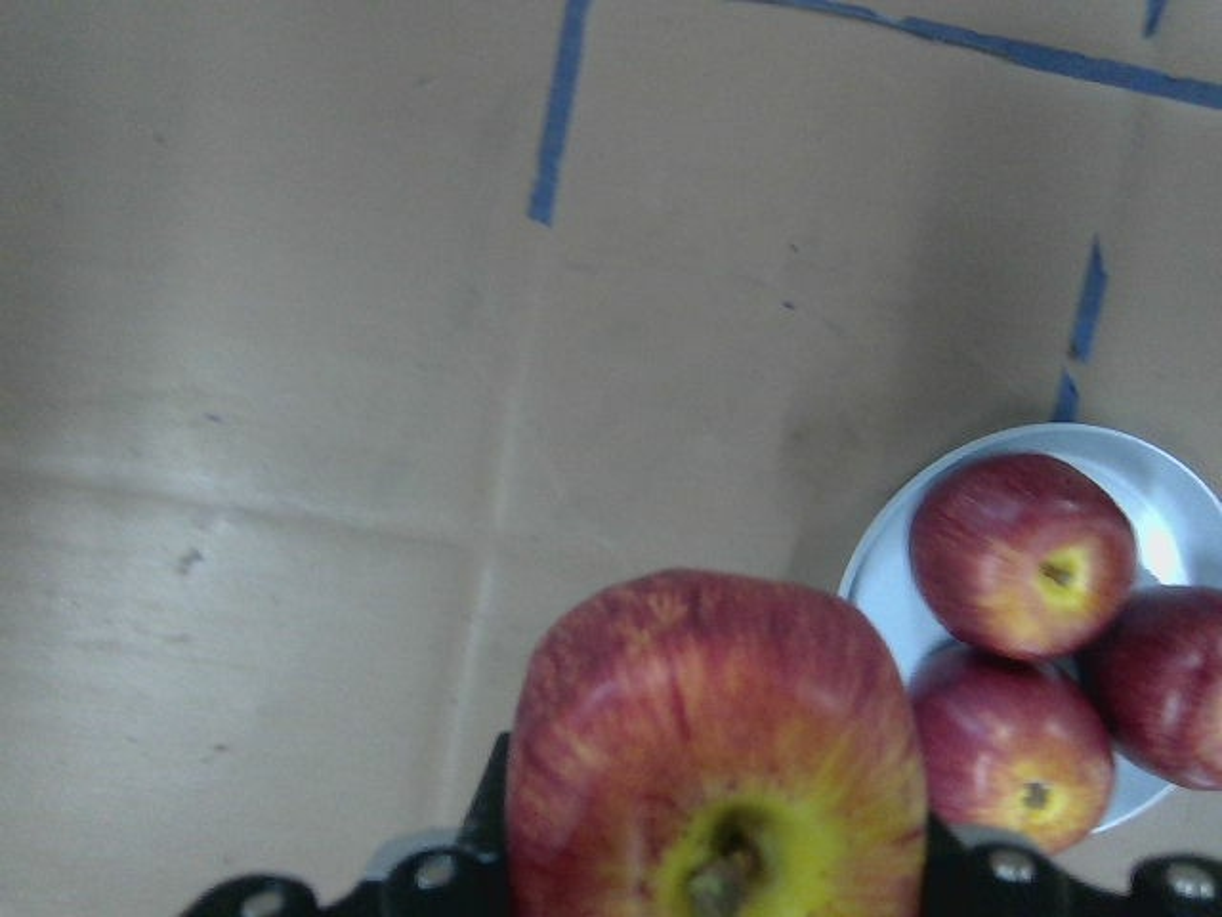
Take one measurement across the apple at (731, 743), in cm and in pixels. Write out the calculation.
Actual size ≈ 5.5 cm
Edge pixels: (510, 743), (915, 743)
Size in pixels = 915 − 510 = 405 px
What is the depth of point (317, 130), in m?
0.348
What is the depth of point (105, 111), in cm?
34.3
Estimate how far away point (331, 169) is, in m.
0.350
